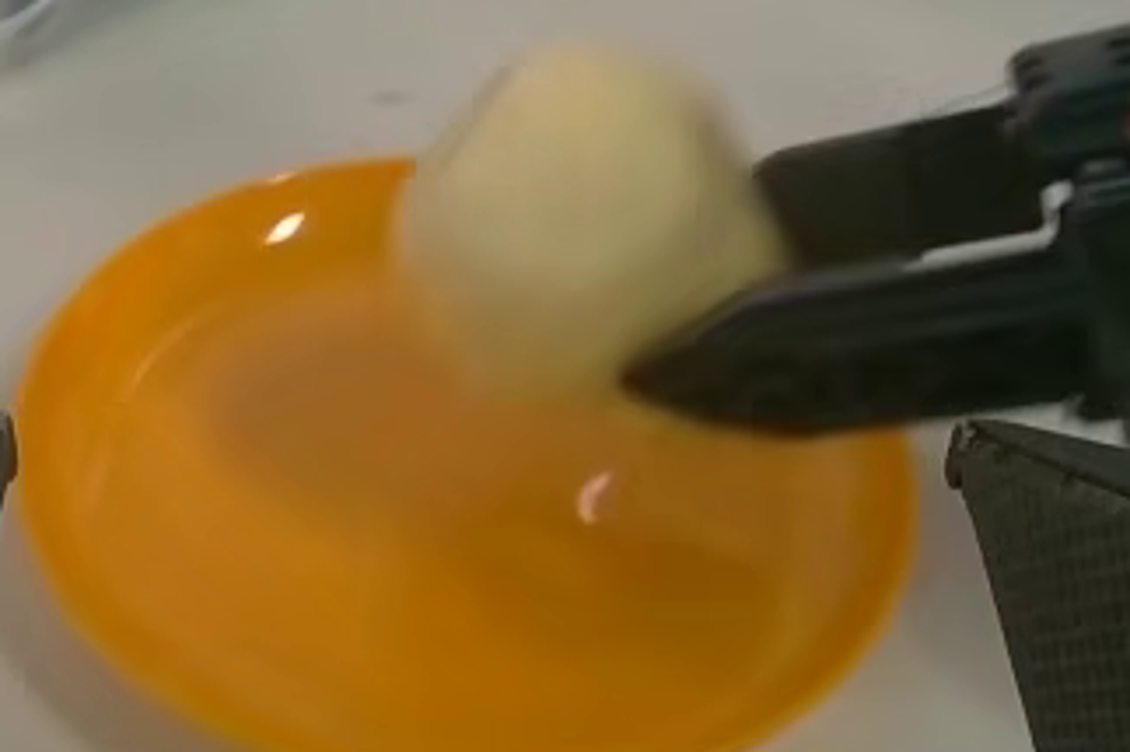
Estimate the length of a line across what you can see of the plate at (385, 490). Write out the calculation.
Real size ~ 18.3 cm
Edge pixels: (57, 307), (792, 719)
Size in the image = sqrt((792 - 57)**2 + (719 - 307)**2) = 843 px
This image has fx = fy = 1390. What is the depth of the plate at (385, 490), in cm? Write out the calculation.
Depth = focal length * real size / size in the image = 1390 * 18.3 / 843 = 30.2 cm
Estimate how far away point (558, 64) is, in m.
0.265
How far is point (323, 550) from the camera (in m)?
0.290
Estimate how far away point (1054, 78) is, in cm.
22.1
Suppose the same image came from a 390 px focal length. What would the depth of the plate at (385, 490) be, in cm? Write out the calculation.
Depth = focal length * real size / size in the image = 390 * 18.3 / 843 = 8.5 cm
